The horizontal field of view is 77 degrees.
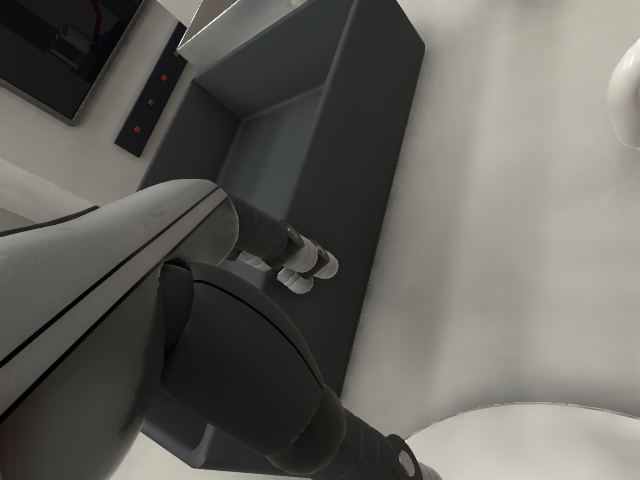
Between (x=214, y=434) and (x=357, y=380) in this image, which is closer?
(x=214, y=434)

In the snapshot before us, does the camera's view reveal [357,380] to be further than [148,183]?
No

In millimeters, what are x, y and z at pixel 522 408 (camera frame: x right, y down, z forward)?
(87, 73, 174)

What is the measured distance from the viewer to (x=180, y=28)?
3332mm

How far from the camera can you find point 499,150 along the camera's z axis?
263mm

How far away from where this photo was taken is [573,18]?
27.1cm

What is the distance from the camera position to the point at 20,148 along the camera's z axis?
2.523 m

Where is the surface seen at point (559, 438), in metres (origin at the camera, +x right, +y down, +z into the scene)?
(0.096, 0.080, 0.162)

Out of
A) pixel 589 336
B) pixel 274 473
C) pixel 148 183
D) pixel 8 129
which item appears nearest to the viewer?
pixel 589 336

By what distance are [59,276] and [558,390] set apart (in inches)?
8.01

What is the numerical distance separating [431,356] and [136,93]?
3405 mm

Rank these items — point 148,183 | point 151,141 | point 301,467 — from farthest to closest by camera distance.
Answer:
point 151,141 → point 148,183 → point 301,467

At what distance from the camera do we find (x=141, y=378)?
0.223ft

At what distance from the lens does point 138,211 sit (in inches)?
3.60

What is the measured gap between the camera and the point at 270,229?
0.517 ft

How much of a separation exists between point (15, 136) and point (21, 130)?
54 millimetres

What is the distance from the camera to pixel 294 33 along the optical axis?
386 mm

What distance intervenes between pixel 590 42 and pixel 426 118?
0.113 metres

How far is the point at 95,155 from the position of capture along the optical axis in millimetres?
2834

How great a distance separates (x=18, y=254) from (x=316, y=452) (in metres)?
0.073

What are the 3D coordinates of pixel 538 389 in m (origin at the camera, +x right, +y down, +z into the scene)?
(0.103, 0.071, 0.190)

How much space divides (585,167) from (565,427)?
13.8cm

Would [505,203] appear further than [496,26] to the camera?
No
